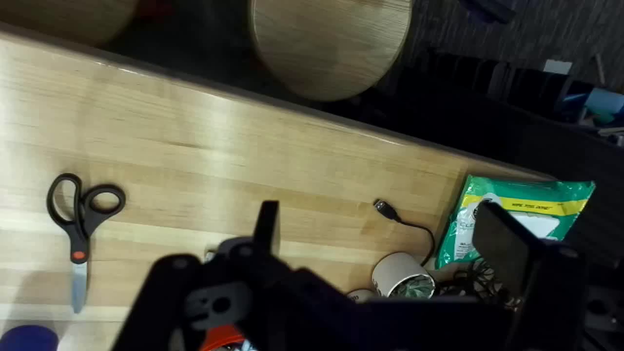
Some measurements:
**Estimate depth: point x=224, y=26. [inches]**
46.7

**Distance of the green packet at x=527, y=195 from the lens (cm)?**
54.9

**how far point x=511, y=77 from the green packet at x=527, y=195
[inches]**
34.5

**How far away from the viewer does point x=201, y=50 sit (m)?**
1.197

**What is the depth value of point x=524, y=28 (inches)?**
69.0

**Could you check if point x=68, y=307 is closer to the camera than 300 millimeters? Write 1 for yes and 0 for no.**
0

